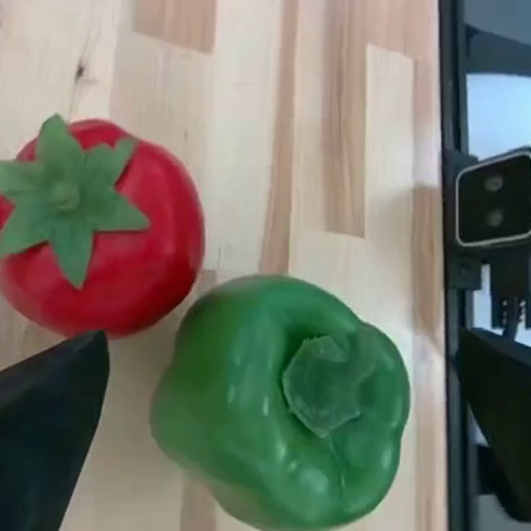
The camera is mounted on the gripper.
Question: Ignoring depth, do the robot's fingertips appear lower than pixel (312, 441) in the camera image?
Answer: no

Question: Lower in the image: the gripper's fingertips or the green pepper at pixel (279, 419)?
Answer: the green pepper at pixel (279, 419)

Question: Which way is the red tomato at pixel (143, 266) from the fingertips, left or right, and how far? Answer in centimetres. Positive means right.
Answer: -3.7

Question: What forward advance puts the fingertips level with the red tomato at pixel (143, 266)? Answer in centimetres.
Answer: 2.9

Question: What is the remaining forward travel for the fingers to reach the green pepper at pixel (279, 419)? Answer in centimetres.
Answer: 0.7

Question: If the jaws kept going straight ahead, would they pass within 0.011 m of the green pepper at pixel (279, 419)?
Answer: no

